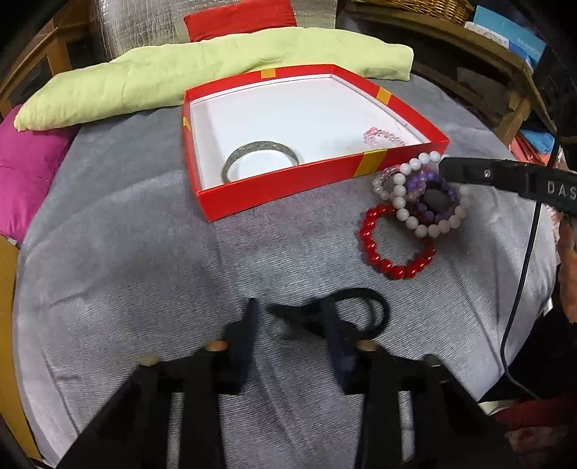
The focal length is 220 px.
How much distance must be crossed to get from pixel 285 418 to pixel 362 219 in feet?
0.474

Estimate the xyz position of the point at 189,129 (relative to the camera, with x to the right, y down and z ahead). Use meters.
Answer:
(-0.105, -0.125, 0.195)

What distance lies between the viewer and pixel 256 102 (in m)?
0.252

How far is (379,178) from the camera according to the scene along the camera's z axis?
176mm

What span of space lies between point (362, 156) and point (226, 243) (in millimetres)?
121

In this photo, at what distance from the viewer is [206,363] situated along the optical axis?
6.6 centimetres

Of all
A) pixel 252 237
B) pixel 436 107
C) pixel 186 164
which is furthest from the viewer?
pixel 436 107

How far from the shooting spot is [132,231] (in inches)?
6.21

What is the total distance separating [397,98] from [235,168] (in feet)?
0.777

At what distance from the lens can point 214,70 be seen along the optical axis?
269mm

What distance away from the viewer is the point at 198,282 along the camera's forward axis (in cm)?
13.6

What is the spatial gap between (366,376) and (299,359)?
59 mm

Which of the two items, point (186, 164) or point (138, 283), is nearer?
point (138, 283)

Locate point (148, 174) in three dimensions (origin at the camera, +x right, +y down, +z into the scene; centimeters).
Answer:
(-14.9, -7.7, 19.4)

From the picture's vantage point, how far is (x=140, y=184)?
0.610 ft

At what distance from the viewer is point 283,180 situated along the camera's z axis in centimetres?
15.1

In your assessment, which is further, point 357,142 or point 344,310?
point 357,142
